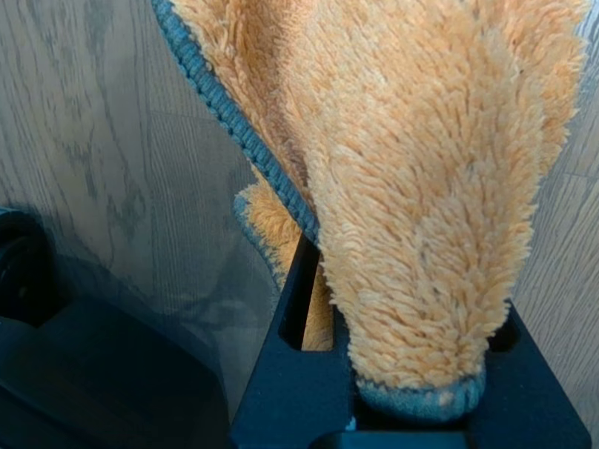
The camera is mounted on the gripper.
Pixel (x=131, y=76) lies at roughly 418 mm from the camera.
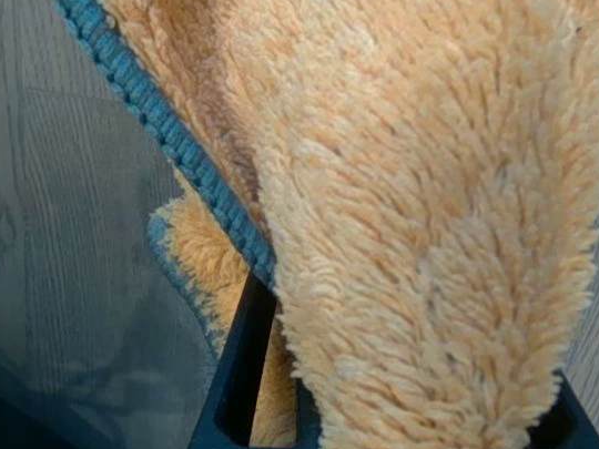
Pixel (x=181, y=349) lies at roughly 480 mm from the camera.
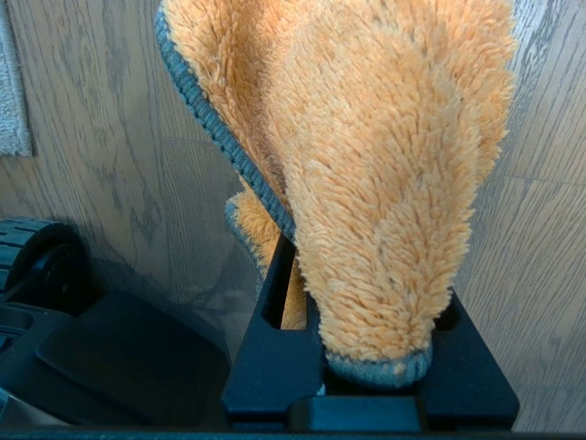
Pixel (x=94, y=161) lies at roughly 453 mm from the camera.
